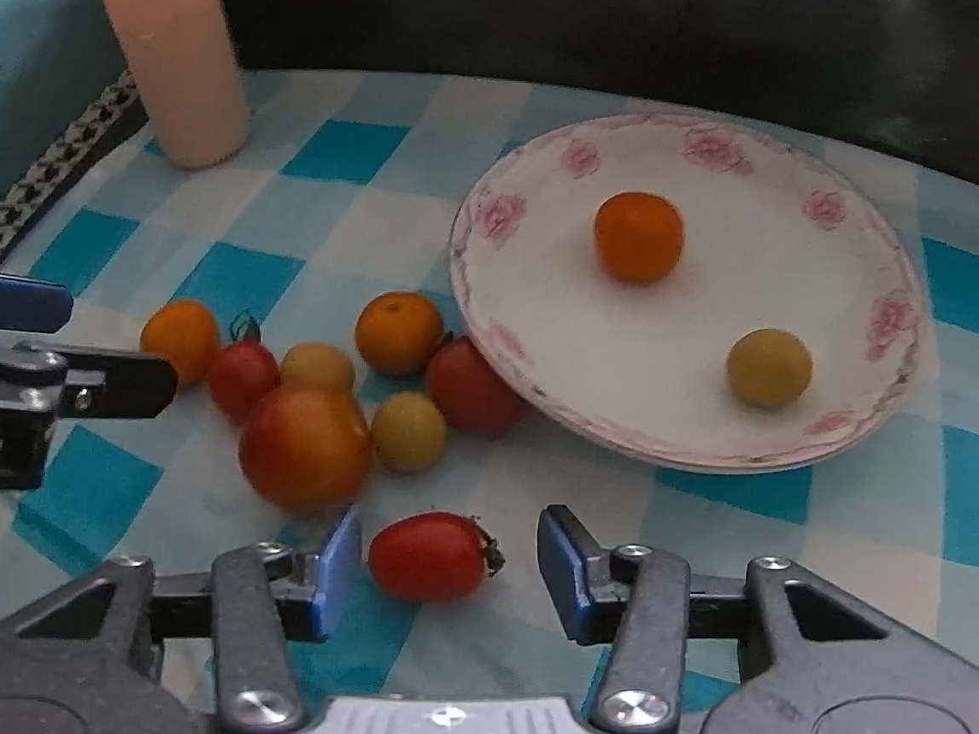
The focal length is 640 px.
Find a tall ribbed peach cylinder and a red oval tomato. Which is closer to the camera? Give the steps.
Tall ribbed peach cylinder: at (161, 8), depth ≈ 25.1 cm
Red oval tomato: at (431, 556), depth ≈ 14.5 cm
Comparison: 14.5 < 25.1
Closer to the camera: red oval tomato
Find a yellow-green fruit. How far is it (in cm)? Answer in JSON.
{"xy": [769, 367], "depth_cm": 18.8}
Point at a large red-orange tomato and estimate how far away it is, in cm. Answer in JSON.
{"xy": [304, 449], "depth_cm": 18.2}
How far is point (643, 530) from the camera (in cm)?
18.9
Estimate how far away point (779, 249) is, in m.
0.238
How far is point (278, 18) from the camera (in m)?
0.362
